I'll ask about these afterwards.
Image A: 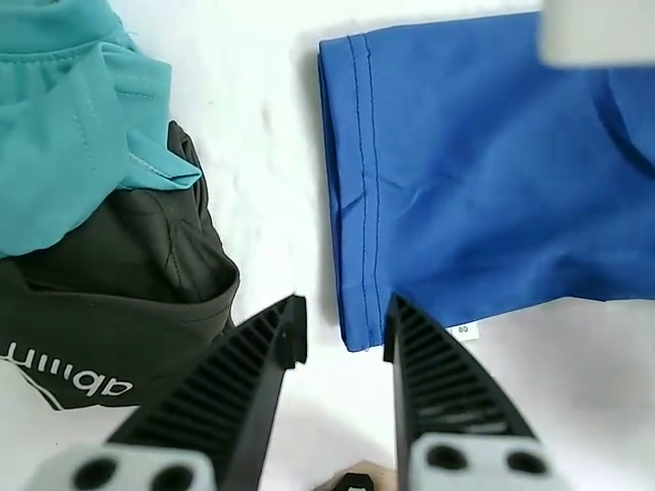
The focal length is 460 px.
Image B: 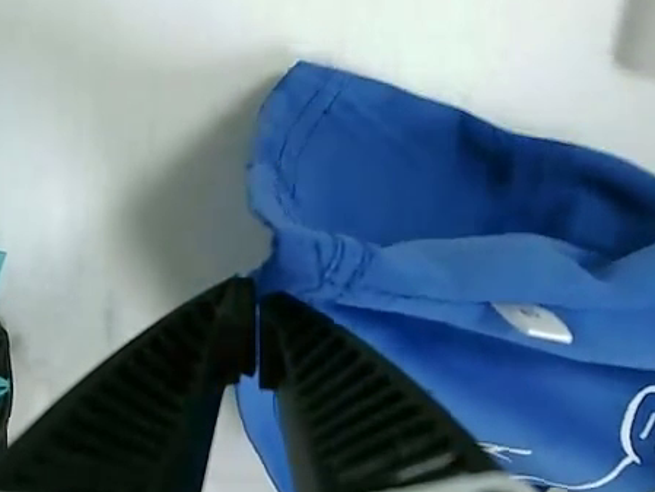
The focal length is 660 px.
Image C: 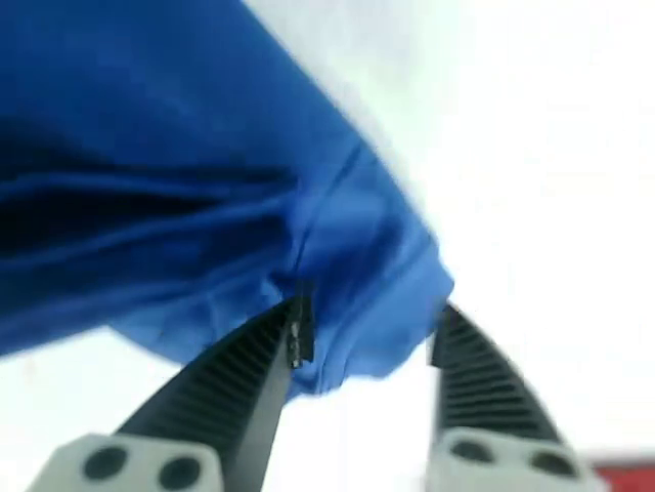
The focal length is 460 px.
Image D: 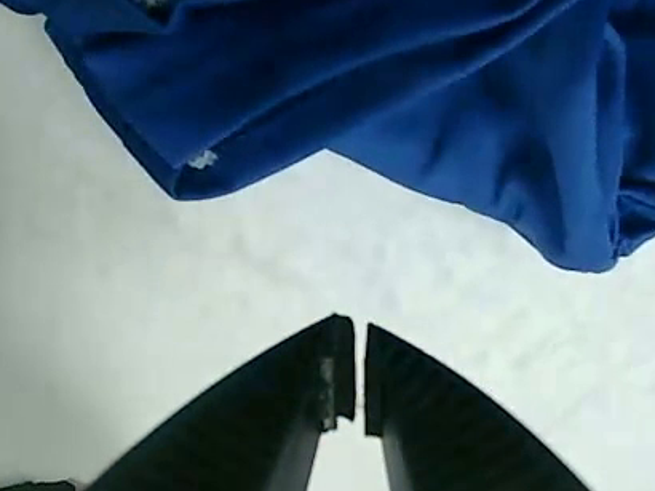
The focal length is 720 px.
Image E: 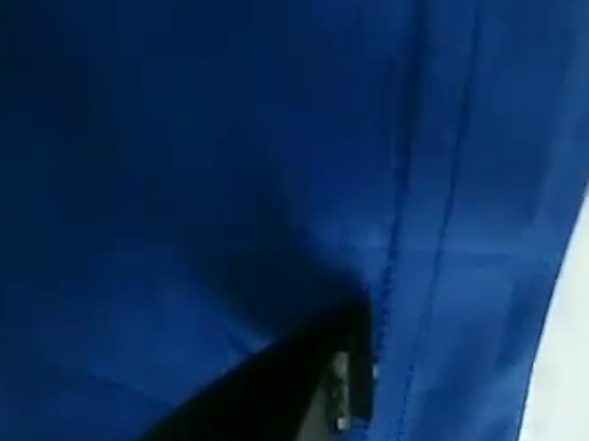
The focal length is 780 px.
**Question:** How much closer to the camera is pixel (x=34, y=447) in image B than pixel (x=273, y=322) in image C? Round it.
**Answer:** 0.03 m

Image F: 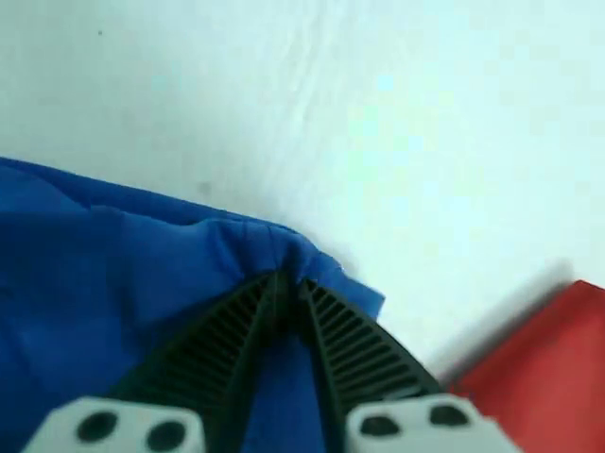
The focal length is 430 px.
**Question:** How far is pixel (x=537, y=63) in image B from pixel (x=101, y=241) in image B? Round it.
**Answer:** 0.19 m

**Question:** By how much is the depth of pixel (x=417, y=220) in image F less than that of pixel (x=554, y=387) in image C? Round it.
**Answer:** 0.04 m

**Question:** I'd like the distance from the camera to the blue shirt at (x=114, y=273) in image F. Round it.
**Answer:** 0.12 m

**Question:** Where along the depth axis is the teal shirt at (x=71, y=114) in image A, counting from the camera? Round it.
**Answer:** 0.17 m

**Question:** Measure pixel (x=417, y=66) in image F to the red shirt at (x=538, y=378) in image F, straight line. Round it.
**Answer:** 0.12 m

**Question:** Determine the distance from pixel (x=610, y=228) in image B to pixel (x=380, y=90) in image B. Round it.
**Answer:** 0.10 m

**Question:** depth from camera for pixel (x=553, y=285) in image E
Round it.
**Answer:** 0.14 m

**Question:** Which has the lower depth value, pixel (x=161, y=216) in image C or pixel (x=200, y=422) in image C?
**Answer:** pixel (x=200, y=422) in image C

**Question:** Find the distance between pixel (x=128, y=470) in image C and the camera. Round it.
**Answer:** 0.07 m

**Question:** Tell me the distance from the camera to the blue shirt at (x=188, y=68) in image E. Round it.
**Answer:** 0.13 m

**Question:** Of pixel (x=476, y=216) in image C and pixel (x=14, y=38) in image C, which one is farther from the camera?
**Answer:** pixel (x=476, y=216) in image C

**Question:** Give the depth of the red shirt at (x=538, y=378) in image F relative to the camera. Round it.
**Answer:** 0.15 m

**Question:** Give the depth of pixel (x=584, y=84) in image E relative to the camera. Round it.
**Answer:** 0.12 m

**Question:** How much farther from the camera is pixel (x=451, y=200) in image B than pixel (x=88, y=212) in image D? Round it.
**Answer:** 0.06 m

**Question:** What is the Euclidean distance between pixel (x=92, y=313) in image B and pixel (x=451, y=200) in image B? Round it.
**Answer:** 0.15 m

